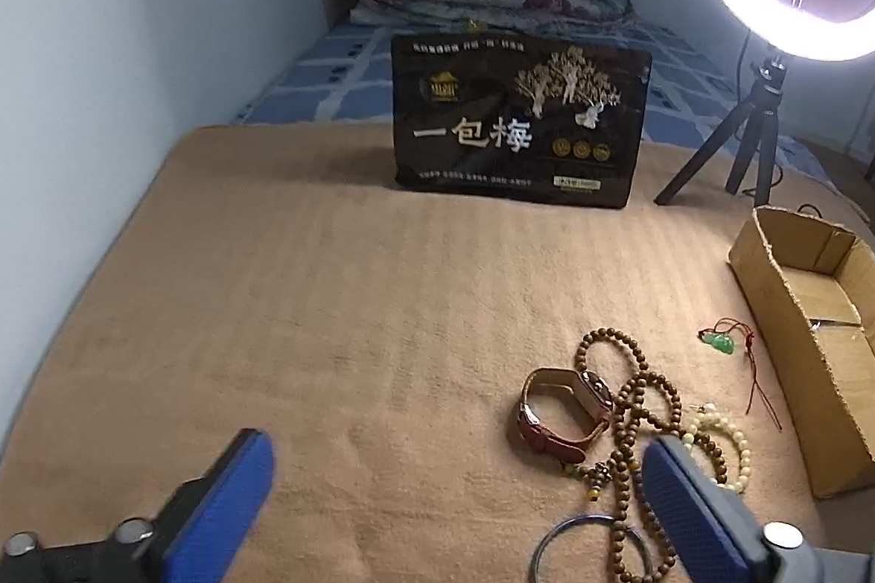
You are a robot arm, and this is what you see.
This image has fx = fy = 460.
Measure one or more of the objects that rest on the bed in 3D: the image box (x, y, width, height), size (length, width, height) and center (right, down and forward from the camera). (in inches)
- brown wristwatch: [516, 368, 97, 96]; [2.3, 2.3, 0.7]; [3.1, 3.0, 10.7] in

